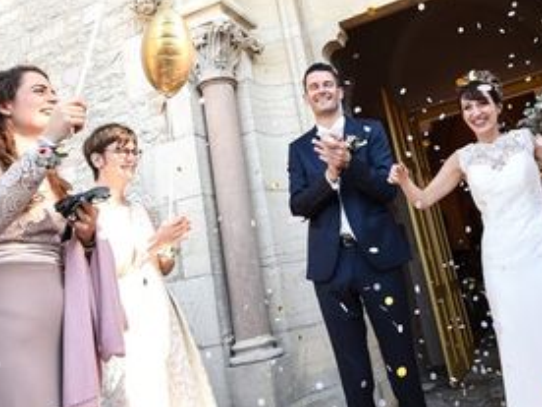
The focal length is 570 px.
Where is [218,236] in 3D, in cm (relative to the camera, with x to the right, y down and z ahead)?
(-35, 21, 410)

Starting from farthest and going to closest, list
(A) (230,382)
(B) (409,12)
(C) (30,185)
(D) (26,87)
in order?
(B) (409,12)
(A) (230,382)
(D) (26,87)
(C) (30,185)

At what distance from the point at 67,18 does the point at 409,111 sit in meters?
4.12

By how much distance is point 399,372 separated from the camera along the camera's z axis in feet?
8.67

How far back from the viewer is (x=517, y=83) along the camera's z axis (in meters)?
6.71

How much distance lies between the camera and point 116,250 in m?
2.67

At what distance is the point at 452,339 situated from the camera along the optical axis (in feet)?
18.0

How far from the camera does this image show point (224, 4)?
4.17 meters

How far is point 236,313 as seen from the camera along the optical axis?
3.91 meters

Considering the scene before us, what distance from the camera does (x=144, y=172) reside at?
433cm

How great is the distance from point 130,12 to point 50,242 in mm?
2883

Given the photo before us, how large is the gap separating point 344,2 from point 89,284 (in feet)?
10.7

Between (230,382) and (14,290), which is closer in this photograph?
(14,290)

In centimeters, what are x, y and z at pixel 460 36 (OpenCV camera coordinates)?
(247, -218, 696)

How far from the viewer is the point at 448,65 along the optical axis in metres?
6.92

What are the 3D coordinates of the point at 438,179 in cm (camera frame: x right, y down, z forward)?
(86, -13, 283)

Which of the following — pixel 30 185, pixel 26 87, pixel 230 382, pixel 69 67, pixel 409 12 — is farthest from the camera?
pixel 409 12

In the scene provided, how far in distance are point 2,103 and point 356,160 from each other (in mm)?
1509

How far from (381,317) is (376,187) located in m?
0.58

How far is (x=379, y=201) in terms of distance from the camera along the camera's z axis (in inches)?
107

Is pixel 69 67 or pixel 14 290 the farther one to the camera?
pixel 69 67

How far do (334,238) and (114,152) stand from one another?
44.6 inches

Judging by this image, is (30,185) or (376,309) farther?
(376,309)
